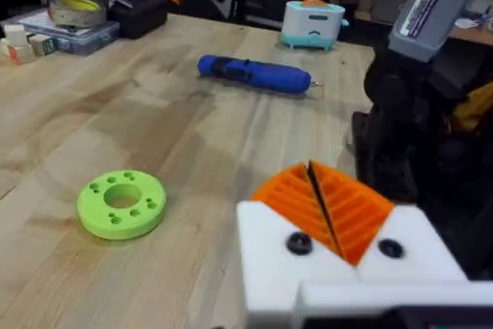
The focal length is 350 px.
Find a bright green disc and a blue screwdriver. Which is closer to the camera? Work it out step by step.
Bright green disc: pixel (122, 199), depth ≈ 38.0 cm
Blue screwdriver: pixel (282, 78), depth ≈ 61.3 cm
Comparison: 38.0 < 61.3
Closer to the camera: bright green disc
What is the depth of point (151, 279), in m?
0.312
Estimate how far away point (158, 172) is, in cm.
42.9
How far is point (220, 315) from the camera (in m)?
0.292
